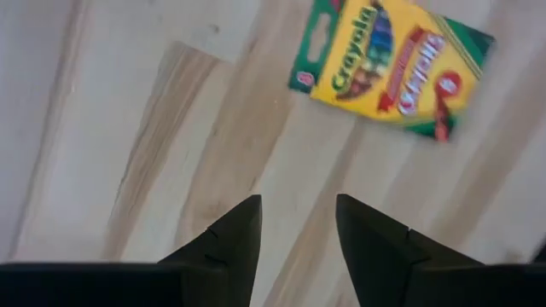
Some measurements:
- From this vantage point, how far off is the surface at <165, 163>?
[1] 1.9in [2] 7.4in [3] 3.8in
- 2
- Length of the straight line joining the surface at <354, 130> and the surface at <165, 163>?
[1] 5.2in [2] 10.6in [3] 2.6in
- 1
- So how far away from us is the surface at <422, 23> in this picture?
[1] 11.9in [2] 6.5in [3] 2.0in [4] 3.6in
- 2
- Depth of the surface at <275, 75> from the viewer?
[1] 14.3in [2] 7.0in [3] 3.5in [4] 1.7in
- 2
